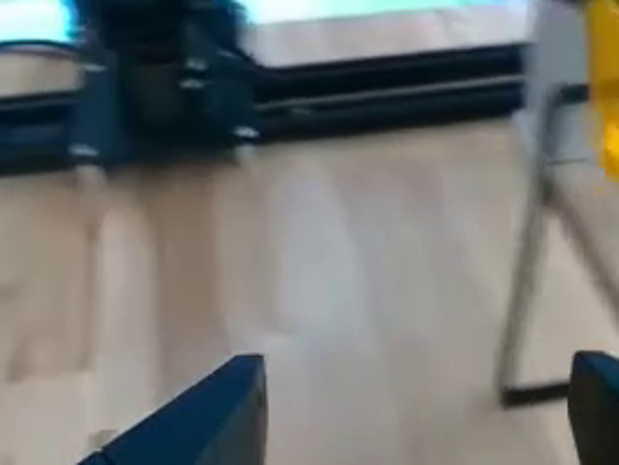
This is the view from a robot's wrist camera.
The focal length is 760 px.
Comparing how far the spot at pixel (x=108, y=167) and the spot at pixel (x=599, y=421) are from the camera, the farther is the spot at pixel (x=108, y=167).
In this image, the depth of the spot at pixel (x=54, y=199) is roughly 20 inches.
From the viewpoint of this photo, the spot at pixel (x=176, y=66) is 20 inches away.
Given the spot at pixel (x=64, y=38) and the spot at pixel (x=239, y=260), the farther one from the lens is the spot at pixel (x=64, y=38).
